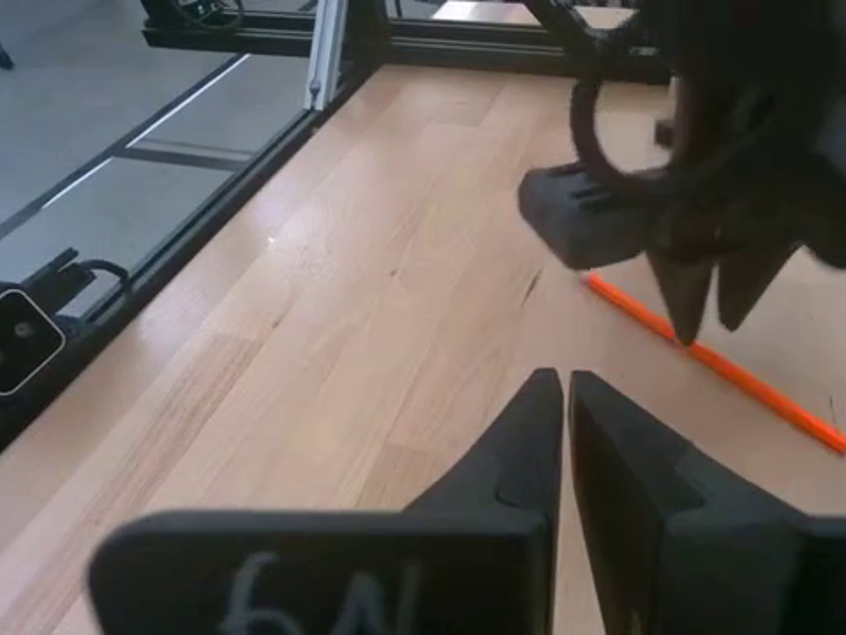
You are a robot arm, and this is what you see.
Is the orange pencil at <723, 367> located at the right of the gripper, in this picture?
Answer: yes
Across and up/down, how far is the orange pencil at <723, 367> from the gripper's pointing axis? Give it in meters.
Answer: right by 0.101 m; down by 0.073 m
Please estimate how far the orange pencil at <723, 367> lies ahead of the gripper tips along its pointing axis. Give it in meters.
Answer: approximately 0.173 m
